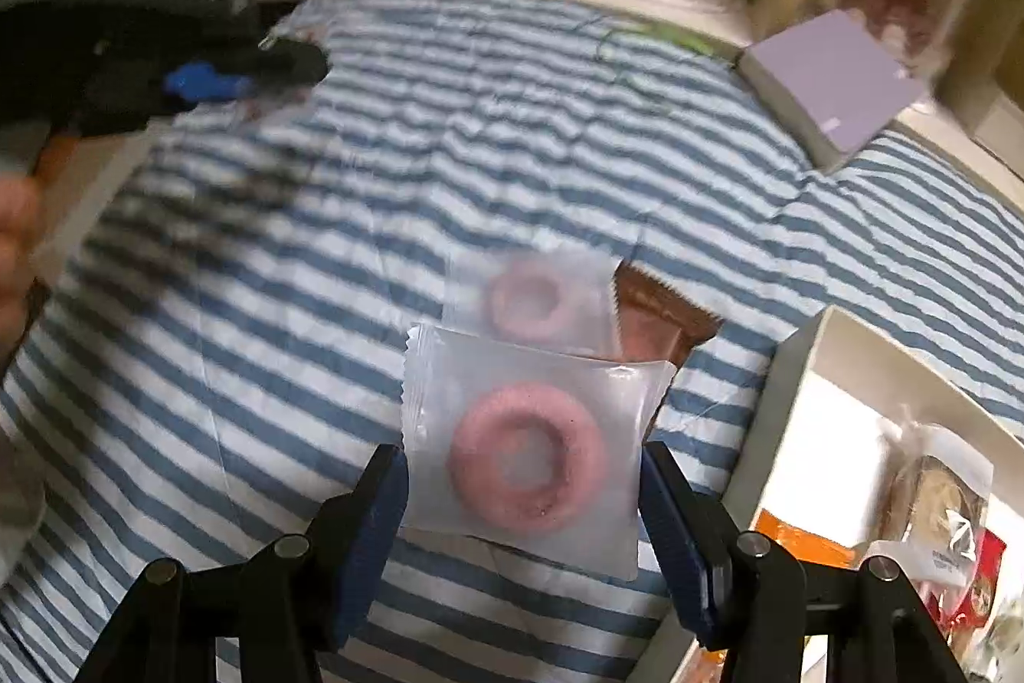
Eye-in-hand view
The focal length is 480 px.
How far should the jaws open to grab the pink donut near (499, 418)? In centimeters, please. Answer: 4.3cm
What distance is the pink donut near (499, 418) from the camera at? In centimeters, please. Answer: 12.7cm
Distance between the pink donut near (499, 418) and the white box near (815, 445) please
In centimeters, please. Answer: 17.3cm
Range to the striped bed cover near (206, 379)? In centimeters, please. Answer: 19.2cm
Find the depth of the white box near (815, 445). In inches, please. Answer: 7.8in
